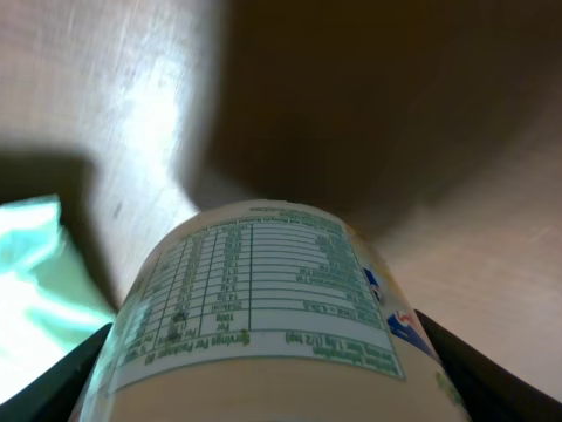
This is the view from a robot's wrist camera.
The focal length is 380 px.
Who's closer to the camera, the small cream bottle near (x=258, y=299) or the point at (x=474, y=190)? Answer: The small cream bottle near (x=258, y=299).
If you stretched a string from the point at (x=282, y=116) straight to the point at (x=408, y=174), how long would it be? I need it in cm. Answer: About 3.7 cm.
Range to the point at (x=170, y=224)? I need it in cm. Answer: About 11.9 cm.
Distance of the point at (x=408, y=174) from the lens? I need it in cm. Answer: About 10.3 cm.
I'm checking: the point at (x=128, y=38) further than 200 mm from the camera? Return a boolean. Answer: False
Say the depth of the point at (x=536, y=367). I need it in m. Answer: About 0.161 m.
